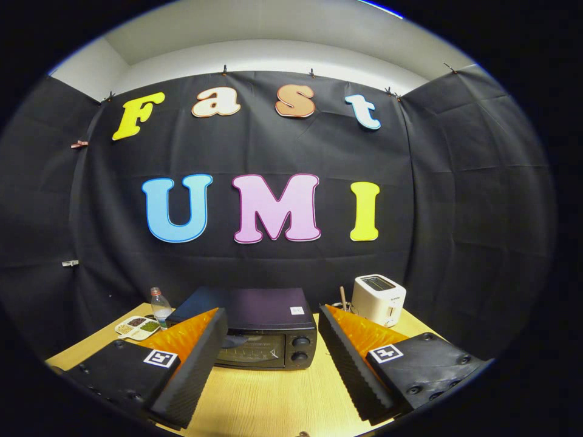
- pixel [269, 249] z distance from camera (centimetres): 78.1
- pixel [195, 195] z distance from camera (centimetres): 72.9
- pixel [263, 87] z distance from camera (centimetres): 76.3
